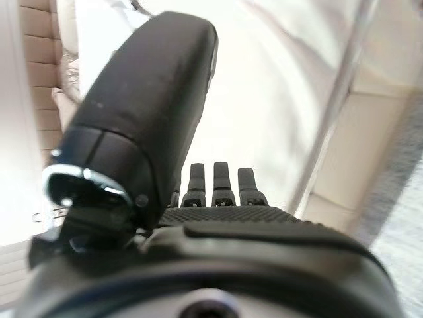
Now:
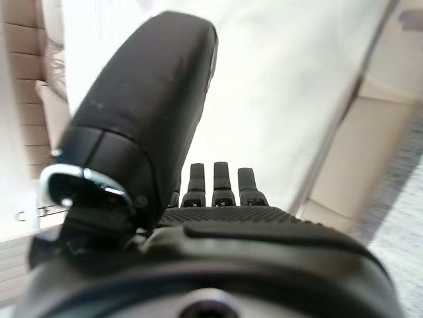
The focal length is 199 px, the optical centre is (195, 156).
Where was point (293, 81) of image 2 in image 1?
[287, 79]
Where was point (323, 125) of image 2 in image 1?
[318, 119]
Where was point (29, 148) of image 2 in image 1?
[45, 152]
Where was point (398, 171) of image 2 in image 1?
[401, 167]
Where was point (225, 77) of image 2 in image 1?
[225, 78]
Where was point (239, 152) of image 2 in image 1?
[240, 146]
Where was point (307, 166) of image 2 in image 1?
[304, 159]
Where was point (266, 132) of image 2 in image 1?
[264, 127]
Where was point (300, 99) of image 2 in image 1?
[294, 95]
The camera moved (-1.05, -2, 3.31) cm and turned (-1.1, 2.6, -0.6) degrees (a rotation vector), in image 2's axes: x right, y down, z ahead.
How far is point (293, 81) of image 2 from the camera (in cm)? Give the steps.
Match in image 1: (287, 79)
Lens distortion: small
With the camera's turn undone = (287, 79) rotated by (1.1, -2.6, 0.6) degrees = (278, 77)
Parallax in x = 278 - 293 = -15 px
Pixels from centre = 278 - 195 = 83 px
Depth = (focal length · move right - pixels from centre · move ahead) / parallax = (199 · (-1.05) - 83 · 3.31) / (-15) = (-208.95 - 274.73) / (-15) = -483.68 / (-15) = 32.2 cm
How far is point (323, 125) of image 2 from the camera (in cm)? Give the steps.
Match in image 1: (318, 119)
Lens distortion: small
With the camera's turn undone = (318, 119) rotated by (1.1, -2.6, 0.6) degrees = (307, 117)
Parallax in x = 307 - 323 = -16 px
Pixels from centre = 307 - 195 = 112 px
Depth = (focal length · move right - pixels from centre · move ahead) / parallax = (199 · (-1.05) - 112 · 3.31) / (-16) = (-208.95 - 370.72) / (-16) = -579.67 / (-16) = 36.2 cm
